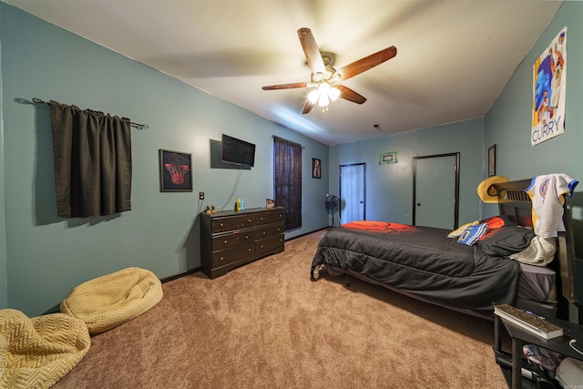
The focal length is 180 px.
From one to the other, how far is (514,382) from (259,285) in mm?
2052

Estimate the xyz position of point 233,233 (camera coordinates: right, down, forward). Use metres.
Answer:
(-0.85, 0.57, 2.68)

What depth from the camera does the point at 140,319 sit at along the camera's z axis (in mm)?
1692

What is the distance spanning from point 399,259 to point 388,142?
145 inches

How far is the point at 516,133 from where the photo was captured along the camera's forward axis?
2096mm

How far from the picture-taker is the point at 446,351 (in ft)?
4.40

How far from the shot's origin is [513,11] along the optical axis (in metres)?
1.43

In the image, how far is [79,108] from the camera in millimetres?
1768

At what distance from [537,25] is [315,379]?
326 centimetres

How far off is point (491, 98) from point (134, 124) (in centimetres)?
496

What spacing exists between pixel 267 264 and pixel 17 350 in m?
2.22

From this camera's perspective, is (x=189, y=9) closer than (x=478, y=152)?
Yes

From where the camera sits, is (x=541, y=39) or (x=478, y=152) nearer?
(x=541, y=39)

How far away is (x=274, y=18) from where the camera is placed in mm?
1512

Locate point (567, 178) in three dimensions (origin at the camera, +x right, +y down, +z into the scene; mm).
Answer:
(1691, -100, 1115)

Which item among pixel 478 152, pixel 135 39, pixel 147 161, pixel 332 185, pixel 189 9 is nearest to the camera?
pixel 189 9

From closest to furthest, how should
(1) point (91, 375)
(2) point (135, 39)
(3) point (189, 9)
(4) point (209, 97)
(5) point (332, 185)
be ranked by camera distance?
(1) point (91, 375)
(3) point (189, 9)
(2) point (135, 39)
(4) point (209, 97)
(5) point (332, 185)

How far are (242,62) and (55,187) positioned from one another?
2182mm

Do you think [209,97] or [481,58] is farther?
[209,97]

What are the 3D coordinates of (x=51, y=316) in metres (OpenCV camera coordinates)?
(-1.82, 0.93, 1.39)

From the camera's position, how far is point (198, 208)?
2.72 m

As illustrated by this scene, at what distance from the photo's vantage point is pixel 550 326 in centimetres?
91

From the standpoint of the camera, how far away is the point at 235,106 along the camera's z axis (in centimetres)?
312
